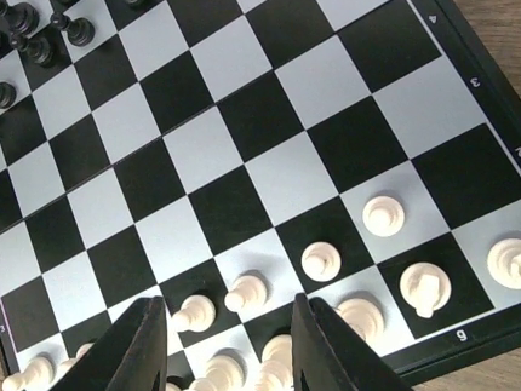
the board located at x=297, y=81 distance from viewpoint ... 21.2 centimetres
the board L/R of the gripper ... right
